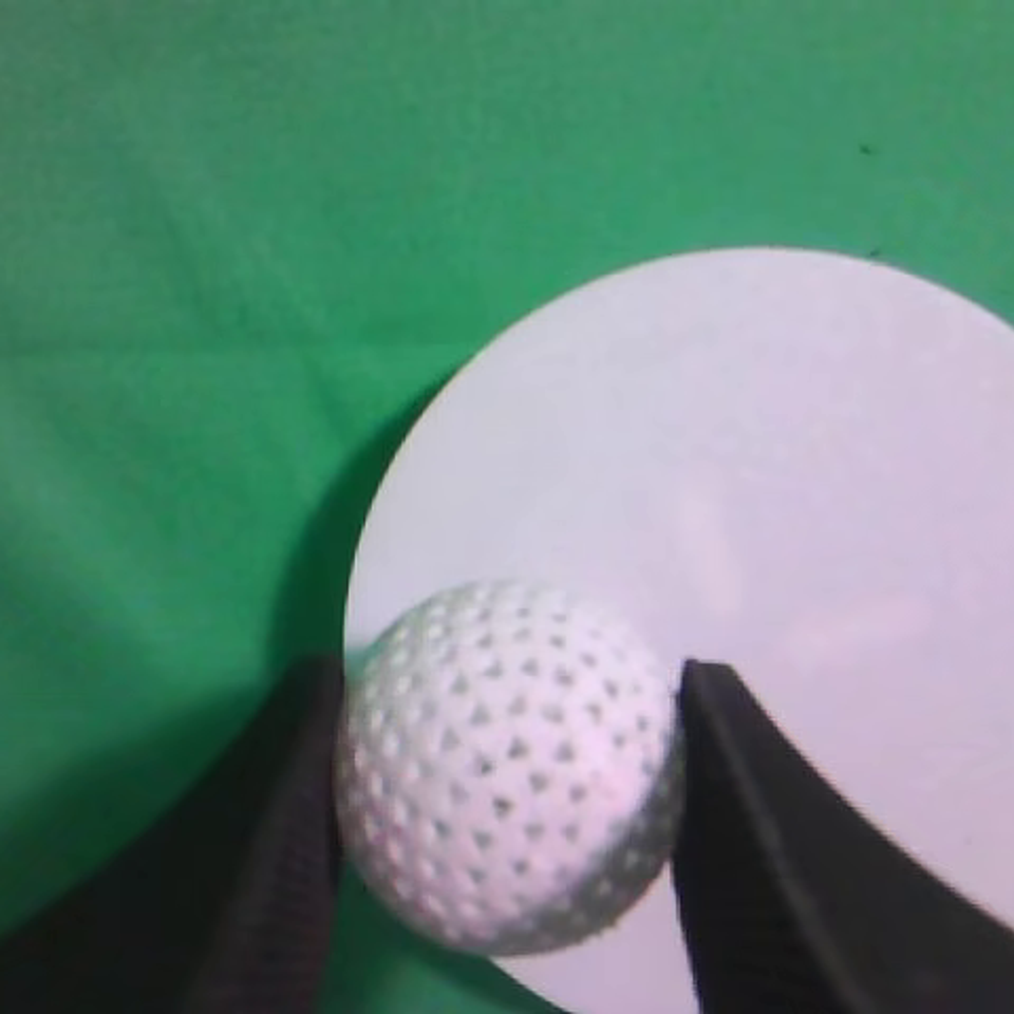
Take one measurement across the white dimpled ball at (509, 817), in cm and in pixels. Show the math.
Actual size ~ 3.7 cm
Edges: (509, 581), (509, 955)
Size in the image = 955 - 581 = 374 px
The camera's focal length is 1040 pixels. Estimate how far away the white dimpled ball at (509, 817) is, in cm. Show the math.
Distance from the camera = focal length * actual size / size in the image = 1040 * 3.7 / 374 = 10.3 cm
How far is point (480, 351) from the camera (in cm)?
17.4
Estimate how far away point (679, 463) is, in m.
0.16
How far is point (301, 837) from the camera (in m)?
0.09
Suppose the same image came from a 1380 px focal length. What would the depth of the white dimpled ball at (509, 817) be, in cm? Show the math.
Distance from the camera = focal length * actual size / size in the image = 1380 * 3.7 / 374 = 13.7 cm
